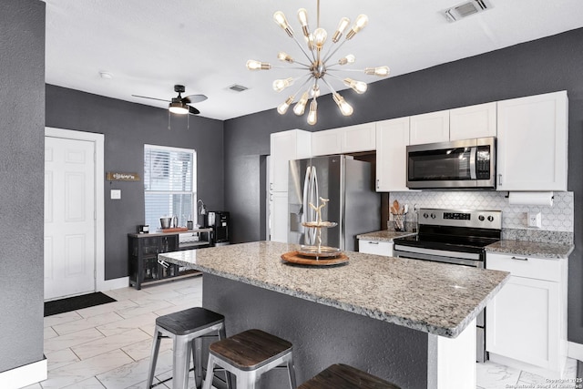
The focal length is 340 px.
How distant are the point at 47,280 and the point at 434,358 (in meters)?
4.76

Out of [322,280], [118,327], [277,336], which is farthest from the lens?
[118,327]

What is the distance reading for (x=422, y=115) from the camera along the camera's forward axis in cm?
347

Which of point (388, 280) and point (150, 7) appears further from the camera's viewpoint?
point (150, 7)

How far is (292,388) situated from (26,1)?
3087mm

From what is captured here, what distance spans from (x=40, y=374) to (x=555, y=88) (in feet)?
15.4

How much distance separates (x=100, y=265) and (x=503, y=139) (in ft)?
16.6

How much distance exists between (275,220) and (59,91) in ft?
10.7

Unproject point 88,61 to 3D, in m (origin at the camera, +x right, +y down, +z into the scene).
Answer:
(-2.13, -1.40, 3.60)

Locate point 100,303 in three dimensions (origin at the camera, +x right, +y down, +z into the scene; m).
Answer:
(-2.37, 1.36, 4.25)

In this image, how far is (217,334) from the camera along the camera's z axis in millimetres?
2191

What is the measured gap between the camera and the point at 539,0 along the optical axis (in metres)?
2.46

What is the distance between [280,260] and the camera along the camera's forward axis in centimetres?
203

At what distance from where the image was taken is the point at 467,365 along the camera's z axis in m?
1.60

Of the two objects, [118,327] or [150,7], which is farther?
[118,327]

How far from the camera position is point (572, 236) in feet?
9.43

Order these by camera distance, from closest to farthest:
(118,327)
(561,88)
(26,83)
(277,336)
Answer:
(277,336) < (26,83) < (561,88) < (118,327)

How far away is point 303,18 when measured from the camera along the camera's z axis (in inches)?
67.9

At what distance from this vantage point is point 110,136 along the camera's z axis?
4.89m

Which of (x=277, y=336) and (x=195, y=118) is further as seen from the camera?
(x=195, y=118)

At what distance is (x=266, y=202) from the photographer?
18.9 feet

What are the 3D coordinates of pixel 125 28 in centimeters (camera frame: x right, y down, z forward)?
(-141, -140, 290)

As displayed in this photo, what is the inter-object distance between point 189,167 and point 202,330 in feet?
14.5
